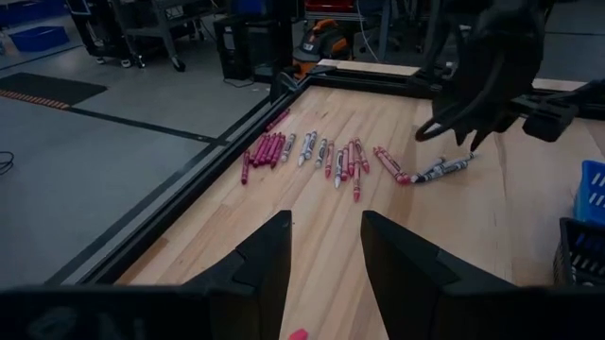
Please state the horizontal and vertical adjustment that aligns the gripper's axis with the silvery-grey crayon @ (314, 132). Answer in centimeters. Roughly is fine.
1 cm right, 6 cm down
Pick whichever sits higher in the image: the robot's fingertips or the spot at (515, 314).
The robot's fingertips
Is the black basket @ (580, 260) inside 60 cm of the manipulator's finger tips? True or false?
True
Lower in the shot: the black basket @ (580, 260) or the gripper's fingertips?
The black basket @ (580, 260)
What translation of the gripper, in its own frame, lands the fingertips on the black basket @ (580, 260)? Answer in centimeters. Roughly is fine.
26 cm right, 13 cm down, 16 cm forward
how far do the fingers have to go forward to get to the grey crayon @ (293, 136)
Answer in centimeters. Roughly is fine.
43 cm
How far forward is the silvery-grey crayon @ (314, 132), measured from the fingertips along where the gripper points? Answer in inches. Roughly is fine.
17 in
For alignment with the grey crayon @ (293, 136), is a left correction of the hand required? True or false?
True
